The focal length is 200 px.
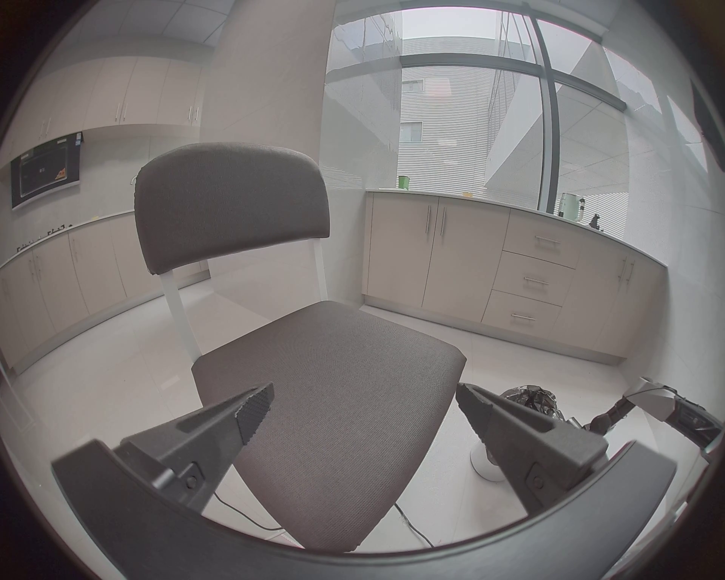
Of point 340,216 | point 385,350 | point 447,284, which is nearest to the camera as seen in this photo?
point 385,350

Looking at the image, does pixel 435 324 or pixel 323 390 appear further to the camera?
pixel 435 324

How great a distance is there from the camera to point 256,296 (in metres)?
1.153

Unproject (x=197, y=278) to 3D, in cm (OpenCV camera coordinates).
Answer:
(-169.1, -12.8, 164.2)

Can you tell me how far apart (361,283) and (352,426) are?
1.138m

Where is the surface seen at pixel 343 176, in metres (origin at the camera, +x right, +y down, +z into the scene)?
(-0.086, -0.529, 0.828)

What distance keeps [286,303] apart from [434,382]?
92.3cm

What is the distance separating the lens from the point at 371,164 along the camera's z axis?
102.5 centimetres

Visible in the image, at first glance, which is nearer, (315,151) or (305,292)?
(315,151)

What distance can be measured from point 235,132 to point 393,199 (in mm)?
963

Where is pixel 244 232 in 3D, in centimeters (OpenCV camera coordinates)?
(-21.1, -10.3, 31.0)

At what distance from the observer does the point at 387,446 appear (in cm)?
18.3

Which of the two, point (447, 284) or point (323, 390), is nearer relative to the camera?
point (323, 390)

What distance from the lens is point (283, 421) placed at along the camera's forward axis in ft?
0.660

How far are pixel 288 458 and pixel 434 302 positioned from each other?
44.40 inches

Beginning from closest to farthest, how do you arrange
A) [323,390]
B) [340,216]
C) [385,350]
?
[323,390] → [385,350] → [340,216]

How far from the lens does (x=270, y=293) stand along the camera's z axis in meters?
1.069

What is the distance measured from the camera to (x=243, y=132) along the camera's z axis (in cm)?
73.4

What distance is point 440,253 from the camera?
3.397 ft

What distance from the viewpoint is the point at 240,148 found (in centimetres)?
25.5

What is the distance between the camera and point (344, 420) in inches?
8.34

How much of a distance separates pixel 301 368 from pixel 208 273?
213.3 centimetres

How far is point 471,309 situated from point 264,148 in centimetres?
119.0
